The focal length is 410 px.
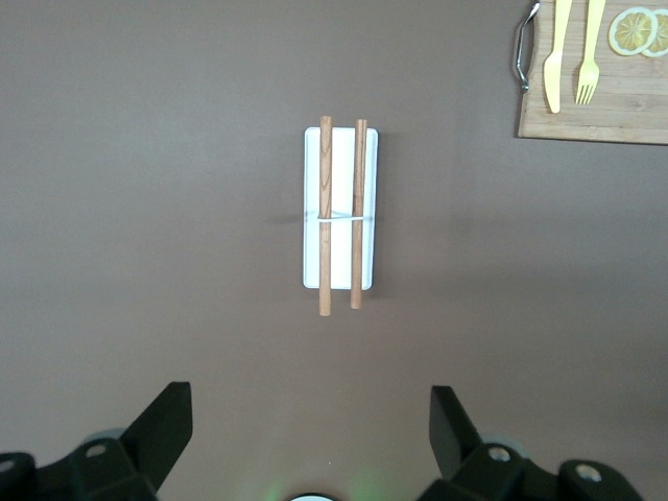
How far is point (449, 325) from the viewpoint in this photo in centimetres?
64.4

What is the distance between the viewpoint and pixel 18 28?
0.569 m

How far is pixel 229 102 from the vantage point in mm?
584

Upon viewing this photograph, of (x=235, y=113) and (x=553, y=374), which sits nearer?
(x=235, y=113)

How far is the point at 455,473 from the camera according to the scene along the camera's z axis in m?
0.108

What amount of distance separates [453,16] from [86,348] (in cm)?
76.1

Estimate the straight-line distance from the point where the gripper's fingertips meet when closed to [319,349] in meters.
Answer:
0.501

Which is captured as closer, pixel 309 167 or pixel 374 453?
pixel 309 167

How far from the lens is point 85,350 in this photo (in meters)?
0.664

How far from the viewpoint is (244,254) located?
62.8cm

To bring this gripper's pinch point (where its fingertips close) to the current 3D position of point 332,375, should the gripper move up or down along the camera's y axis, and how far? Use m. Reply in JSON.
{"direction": "down", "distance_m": 0.135}

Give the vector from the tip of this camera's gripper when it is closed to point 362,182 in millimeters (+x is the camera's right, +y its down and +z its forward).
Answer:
(43, -155, 350)

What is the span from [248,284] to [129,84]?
1.116ft

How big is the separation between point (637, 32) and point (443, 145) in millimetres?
292

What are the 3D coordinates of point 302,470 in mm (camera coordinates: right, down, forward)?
(-61, 375, 701)

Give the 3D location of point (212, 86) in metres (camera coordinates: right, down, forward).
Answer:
(-0.180, -0.243, 0.580)

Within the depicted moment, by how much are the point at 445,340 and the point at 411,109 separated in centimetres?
36.1

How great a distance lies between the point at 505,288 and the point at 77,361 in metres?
0.708

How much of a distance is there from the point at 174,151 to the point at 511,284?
21.75 inches

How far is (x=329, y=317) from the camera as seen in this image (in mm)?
646

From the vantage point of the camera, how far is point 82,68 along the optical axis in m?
0.578

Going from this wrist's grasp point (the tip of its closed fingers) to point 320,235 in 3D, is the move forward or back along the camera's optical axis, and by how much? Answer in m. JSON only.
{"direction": "forward", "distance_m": 0.340}

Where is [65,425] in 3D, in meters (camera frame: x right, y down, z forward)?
(-0.469, 0.294, 0.691)

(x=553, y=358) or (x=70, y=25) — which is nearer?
(x=70, y=25)

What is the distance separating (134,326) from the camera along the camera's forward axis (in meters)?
0.654
